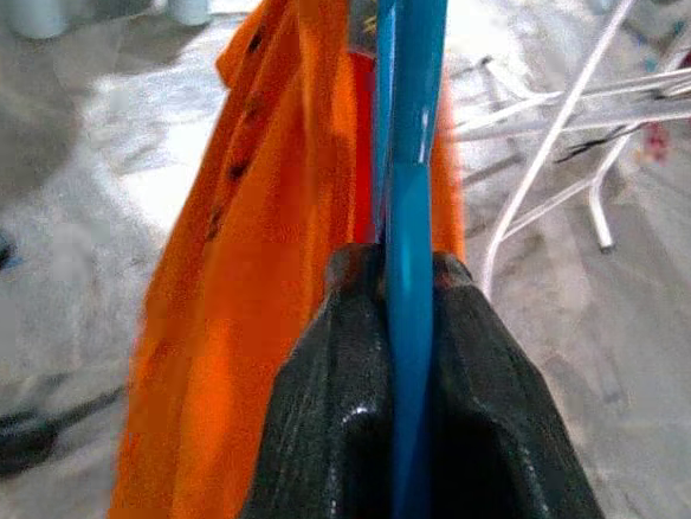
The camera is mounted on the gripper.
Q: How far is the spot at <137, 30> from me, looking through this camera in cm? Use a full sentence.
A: From the look of it, the spot at <137, 30> is 87.9 cm from the camera.
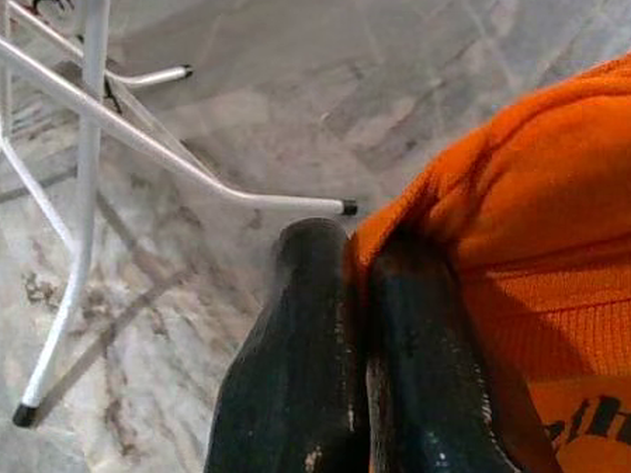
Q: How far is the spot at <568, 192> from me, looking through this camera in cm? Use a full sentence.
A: From the look of it, the spot at <568, 192> is 7.9 cm from the camera.
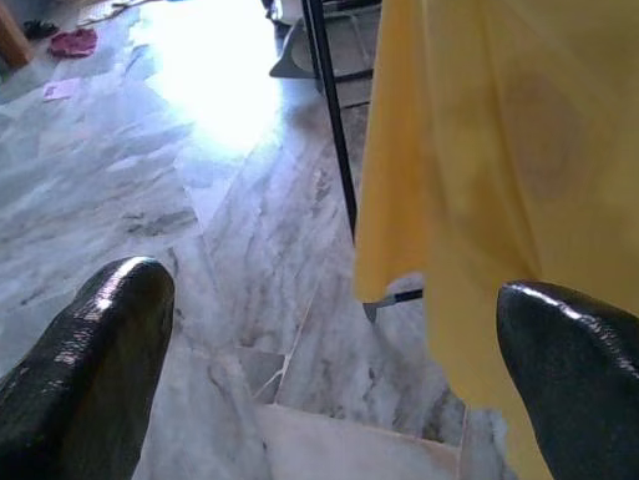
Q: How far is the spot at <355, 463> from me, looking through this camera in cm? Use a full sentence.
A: From the look of it, the spot at <355, 463> is 76.8 cm from the camera.
